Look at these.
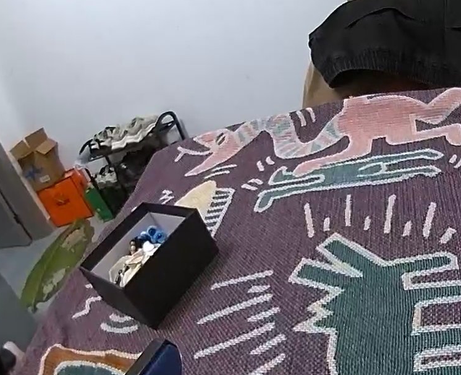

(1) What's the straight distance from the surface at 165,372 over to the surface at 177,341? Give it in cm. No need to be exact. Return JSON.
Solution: {"result_cm": 25}
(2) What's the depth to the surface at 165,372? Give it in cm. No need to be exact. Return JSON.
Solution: {"result_cm": 10}
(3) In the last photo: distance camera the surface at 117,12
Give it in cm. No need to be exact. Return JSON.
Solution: {"result_cm": 187}
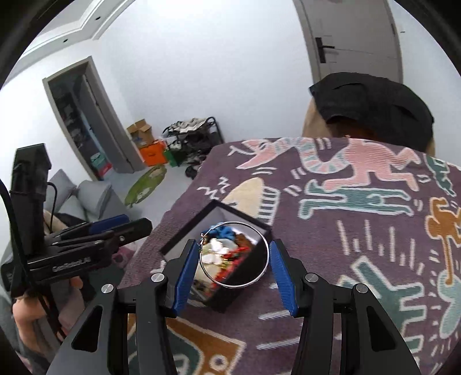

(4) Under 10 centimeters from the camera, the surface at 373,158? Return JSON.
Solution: {"result": false}
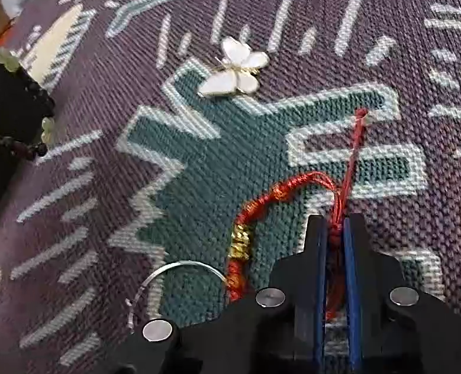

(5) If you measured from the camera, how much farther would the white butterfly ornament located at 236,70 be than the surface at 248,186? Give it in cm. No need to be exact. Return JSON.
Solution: {"result_cm": 3}
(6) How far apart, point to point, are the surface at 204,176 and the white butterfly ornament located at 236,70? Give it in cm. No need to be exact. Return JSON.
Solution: {"result_cm": 6}
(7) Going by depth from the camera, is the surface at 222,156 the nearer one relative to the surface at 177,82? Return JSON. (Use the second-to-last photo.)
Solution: {"result": true}
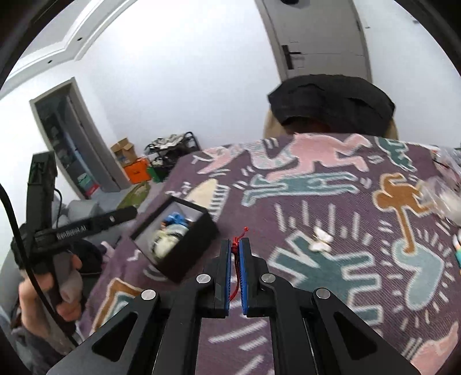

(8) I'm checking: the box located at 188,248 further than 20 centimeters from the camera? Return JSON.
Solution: {"result": true}
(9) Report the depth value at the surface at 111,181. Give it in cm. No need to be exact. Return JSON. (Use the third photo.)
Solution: {"result_cm": 19}
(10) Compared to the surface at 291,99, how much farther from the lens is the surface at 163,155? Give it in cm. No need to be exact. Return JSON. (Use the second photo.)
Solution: {"result_cm": 90}
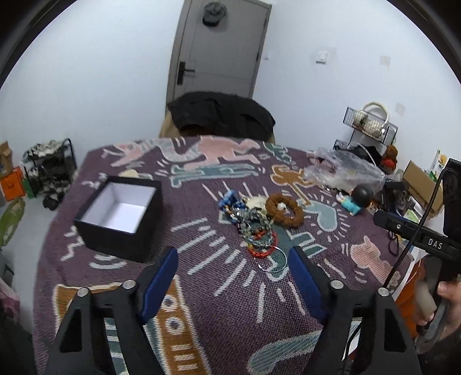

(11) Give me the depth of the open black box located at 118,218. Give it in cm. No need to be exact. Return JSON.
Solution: {"result_cm": 26}
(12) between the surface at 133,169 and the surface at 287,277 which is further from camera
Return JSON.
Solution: {"result": "surface at 133,169"}
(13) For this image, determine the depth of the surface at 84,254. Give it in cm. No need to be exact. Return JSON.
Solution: {"result_cm": 19}
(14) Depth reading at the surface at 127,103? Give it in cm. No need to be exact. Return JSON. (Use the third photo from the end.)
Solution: {"result_cm": 22}
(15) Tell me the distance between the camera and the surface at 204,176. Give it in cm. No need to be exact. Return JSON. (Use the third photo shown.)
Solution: {"result_cm": 17}
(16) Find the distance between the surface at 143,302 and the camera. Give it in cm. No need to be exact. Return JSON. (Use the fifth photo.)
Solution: {"result_cm": 6}
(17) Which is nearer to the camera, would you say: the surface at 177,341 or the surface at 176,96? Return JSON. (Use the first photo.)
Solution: {"result": "surface at 177,341"}
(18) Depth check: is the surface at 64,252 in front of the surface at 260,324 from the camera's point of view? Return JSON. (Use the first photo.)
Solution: {"result": false}
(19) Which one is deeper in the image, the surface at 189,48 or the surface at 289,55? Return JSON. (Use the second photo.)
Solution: {"result": "surface at 189,48"}
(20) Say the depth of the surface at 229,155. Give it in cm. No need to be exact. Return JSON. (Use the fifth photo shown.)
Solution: {"result_cm": 53}
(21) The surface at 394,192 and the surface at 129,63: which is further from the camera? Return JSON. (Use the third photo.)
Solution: {"result": "surface at 129,63"}
